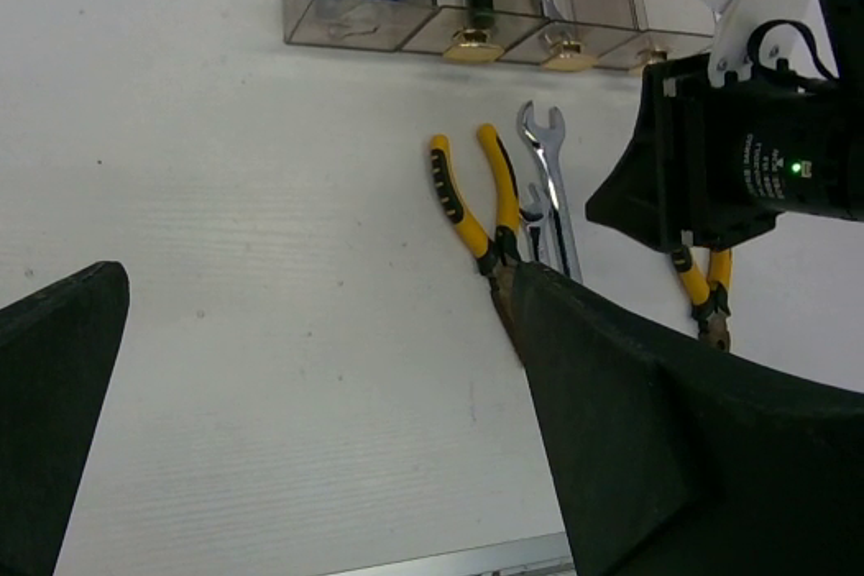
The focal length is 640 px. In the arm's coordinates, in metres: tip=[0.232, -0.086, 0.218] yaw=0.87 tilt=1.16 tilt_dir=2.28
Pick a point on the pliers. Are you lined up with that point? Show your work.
Pliers: pixel (708, 292)
Where the gripper would land if it went straight down: (195, 325)
Offset right in the picture: about 0.369 m
Offset up in the picture: about 0.028 m
Picture right, in the arm's axes = (cos(yaw), sin(yaw)) = (cos(0.87), sin(0.87)) = (0.645, 0.764)
Picture up, in the arm's axes = (-sin(yaw), cos(yaw)) = (-0.764, 0.645)
Move = offset right * picture right + offset up * picture up = 0.369 * (0.645, 0.764) + 0.028 * (-0.764, 0.645) = (0.217, 0.300) m
Target = tip + move = (0.232, -0.086) + (0.217, 0.300) = (0.449, 0.214) m
Distance to move = sqrt(0.217^2 + 0.300^2) = 0.370 m
Lined up (within 0.02 m)? 0.370 >= 0.02, so no
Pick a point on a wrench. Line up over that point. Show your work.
Wrench: pixel (544, 141)
Where the gripper would land if it went straight down: (195, 325)
Offset right in the picture: about 0.240 m
Offset up in the picture: about 0.134 m
Picture right, in the arm's axes = (cos(yaw), sin(yaw)) = (cos(0.87), sin(0.87)) = (0.645, 0.764)
Picture up, in the arm's axes = (-sin(yaw), cos(yaw)) = (-0.764, 0.645)
Move = offset right * picture right + offset up * picture up = 0.240 * (0.645, 0.764) + 0.134 * (-0.764, 0.645) = (0.052, 0.270) m
Target = tip + move = (0.232, -0.086) + (0.052, 0.270) = (0.284, 0.184) m
Distance to move = sqrt(0.052^2 + 0.270^2) = 0.275 m
Lined up already (within 0.02 m)? 0.275 >= 0.02, so no
